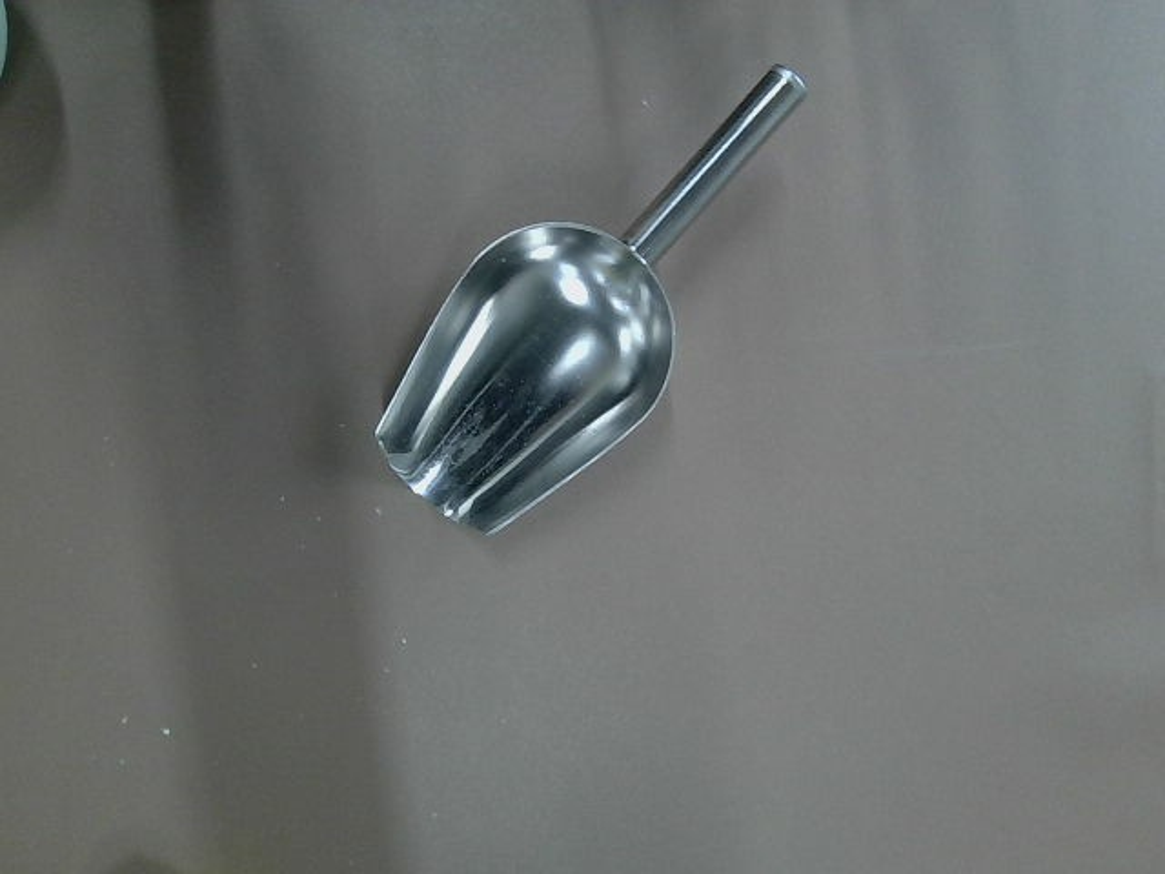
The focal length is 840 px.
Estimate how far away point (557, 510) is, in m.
0.399
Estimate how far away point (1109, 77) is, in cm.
40.2
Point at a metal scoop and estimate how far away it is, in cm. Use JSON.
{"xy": [539, 365], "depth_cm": 36.9}
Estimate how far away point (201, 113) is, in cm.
37.6
